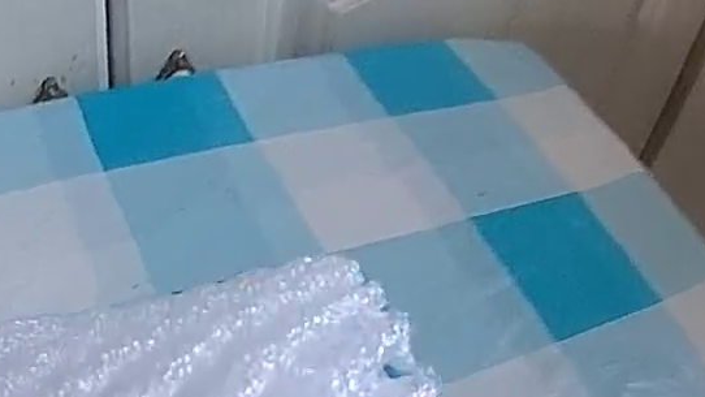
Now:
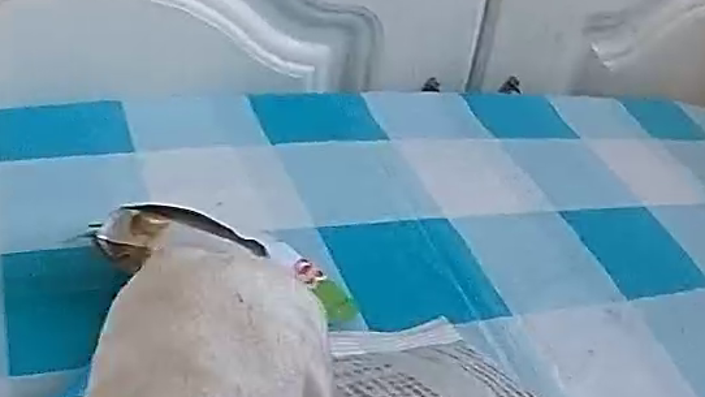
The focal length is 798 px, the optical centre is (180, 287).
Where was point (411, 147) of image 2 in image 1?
out of view
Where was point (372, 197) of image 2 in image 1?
out of view
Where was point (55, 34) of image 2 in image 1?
out of view
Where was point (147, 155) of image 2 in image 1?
out of view
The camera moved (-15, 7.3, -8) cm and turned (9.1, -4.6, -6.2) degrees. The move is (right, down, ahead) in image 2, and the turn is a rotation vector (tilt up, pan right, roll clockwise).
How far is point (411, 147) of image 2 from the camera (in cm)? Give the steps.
Same point in image 1: out of view, so can't triangulate
Depth ≈ 33.7 cm
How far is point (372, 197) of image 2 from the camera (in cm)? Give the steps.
Same point in image 1: out of view, so can't triangulate
Depth ≈ 30.7 cm
